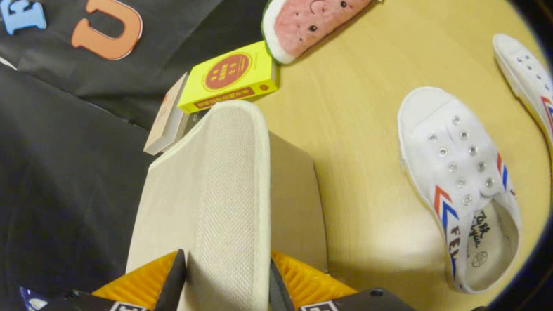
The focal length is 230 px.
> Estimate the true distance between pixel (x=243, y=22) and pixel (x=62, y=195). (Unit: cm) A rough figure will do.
around 107 cm
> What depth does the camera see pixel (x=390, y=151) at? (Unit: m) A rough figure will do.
around 0.24 m
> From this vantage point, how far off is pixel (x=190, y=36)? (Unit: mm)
around 648 mm
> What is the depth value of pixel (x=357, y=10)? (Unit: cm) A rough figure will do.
around 34 cm
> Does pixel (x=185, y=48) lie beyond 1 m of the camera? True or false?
false
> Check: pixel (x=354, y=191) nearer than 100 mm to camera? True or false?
false
